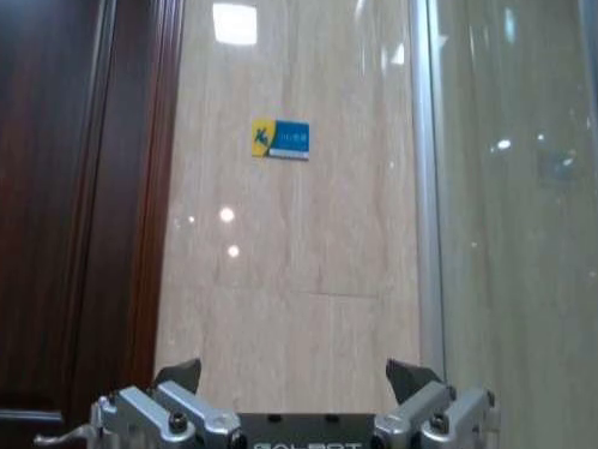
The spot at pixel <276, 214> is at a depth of 79.3 cm.
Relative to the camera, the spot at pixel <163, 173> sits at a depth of 75.3 cm.
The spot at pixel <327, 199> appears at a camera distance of 81.5 cm.
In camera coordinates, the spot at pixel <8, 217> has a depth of 81.2 cm.
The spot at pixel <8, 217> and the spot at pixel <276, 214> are 59.0 cm apart.
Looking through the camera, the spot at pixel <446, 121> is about 84.6 cm away.
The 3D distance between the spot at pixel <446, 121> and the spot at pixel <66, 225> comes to 83.8 cm.
